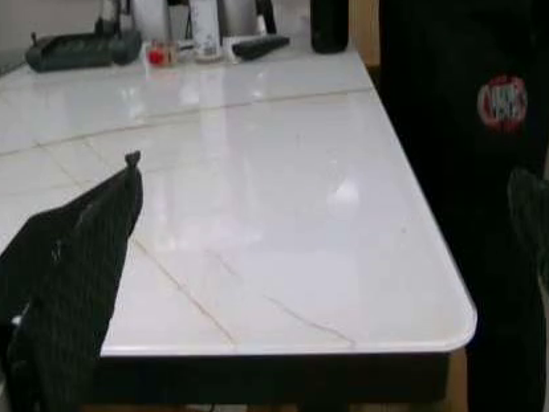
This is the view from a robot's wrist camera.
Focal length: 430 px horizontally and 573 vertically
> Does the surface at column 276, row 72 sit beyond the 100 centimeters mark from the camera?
No
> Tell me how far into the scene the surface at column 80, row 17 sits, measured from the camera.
~255.3 centimeters
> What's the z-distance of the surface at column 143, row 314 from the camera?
~29.2 centimeters
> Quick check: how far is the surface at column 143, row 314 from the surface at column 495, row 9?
~55.5 centimeters
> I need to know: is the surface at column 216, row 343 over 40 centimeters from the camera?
No
